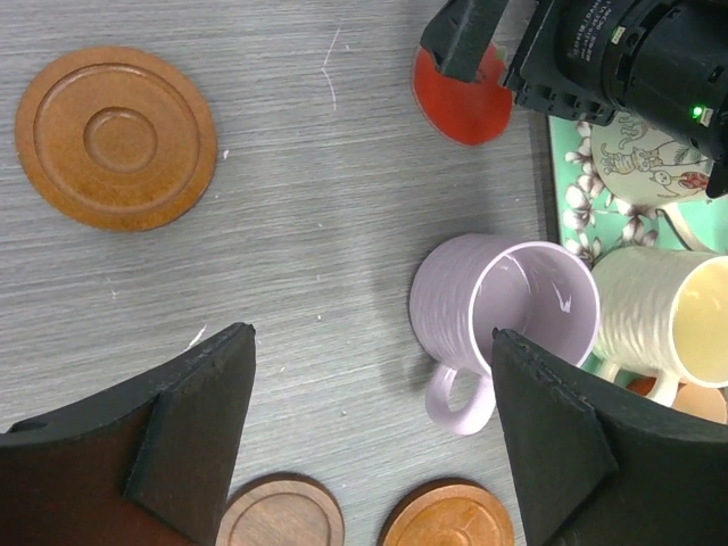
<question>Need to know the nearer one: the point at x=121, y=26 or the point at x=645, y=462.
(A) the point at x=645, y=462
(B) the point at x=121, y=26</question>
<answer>(A)</answer>
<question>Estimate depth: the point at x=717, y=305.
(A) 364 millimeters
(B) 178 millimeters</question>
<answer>(A)</answer>
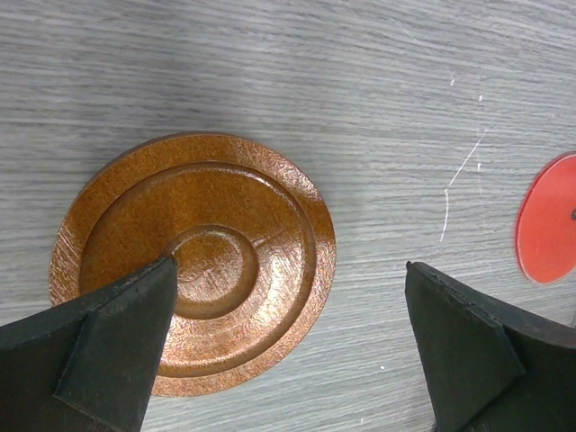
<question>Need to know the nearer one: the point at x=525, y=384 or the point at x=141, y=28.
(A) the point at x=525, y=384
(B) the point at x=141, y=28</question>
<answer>(A)</answer>
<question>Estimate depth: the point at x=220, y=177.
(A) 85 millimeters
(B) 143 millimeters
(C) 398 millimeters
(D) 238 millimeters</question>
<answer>(B)</answer>
